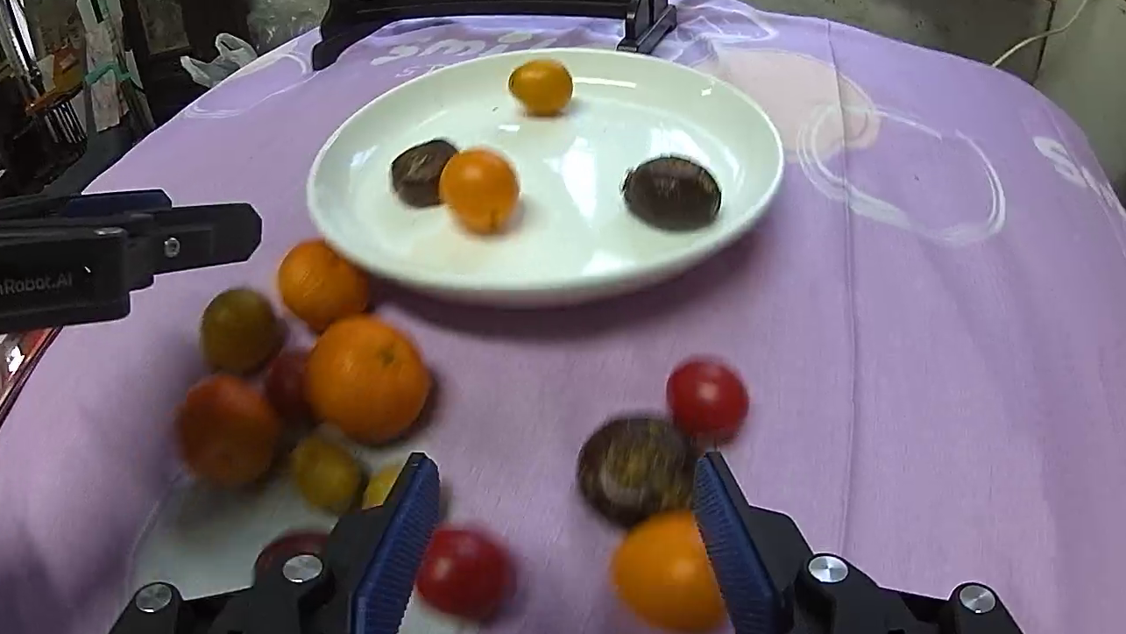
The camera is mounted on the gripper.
Seen from the camera, the white oval plate @ [572, 245] lies at a depth of 250 millimetres.
Between the yellow-orange tomato @ [664, 578] and the dark brown fruit @ [669, 194], the nearer to the camera turns out to be the yellow-orange tomato.
The physical width of the dark brown fruit @ [669, 194] comes out to 46 millimetres.
